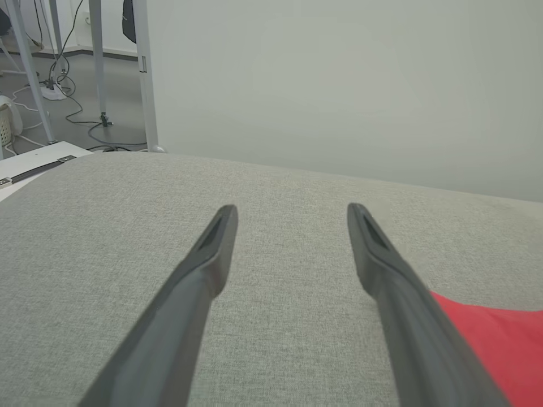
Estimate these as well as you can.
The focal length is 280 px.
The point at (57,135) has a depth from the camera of 109 centimetres.
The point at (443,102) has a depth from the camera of 53 centimetres.
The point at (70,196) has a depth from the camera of 31 centimetres.
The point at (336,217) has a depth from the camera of 32 centimetres.
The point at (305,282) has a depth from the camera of 24 centimetres.
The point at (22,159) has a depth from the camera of 67 centimetres.
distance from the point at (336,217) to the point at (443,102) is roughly 41 centimetres
